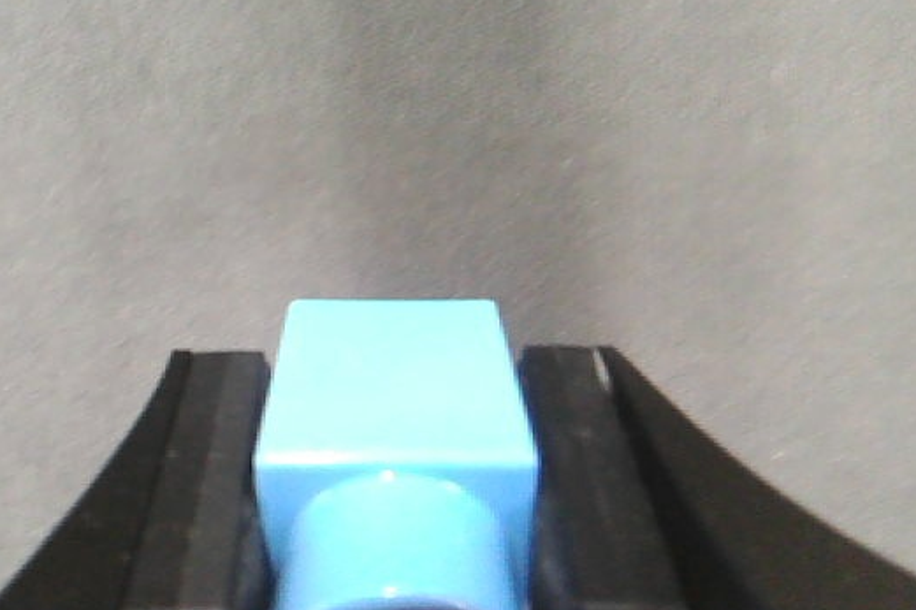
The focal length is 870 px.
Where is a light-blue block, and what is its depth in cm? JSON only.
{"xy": [396, 463], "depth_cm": 8.9}
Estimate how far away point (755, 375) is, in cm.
22.4
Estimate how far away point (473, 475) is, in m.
0.089
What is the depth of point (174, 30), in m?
0.222
